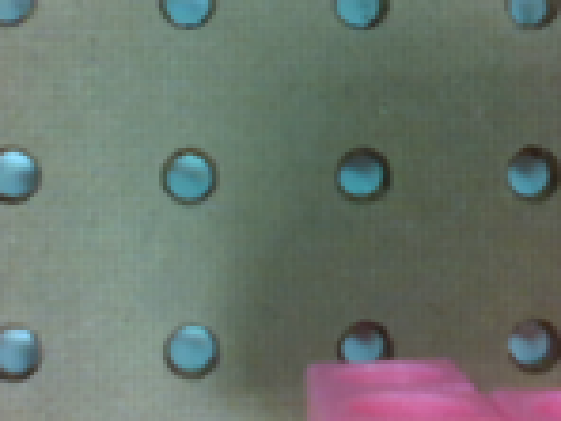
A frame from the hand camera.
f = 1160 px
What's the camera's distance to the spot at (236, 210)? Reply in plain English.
The distance from the camera to the spot at (236, 210) is 0.17m.

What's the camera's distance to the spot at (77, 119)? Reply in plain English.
The distance from the camera to the spot at (77, 119) is 0.17m.

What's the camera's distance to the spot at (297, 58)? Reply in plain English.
The distance from the camera to the spot at (297, 58) is 0.17m.

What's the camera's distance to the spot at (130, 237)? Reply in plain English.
The distance from the camera to the spot at (130, 237) is 0.17m.

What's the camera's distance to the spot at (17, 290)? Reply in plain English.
The distance from the camera to the spot at (17, 290) is 0.17m.

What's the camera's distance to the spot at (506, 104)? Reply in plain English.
The distance from the camera to the spot at (506, 104) is 0.17m.

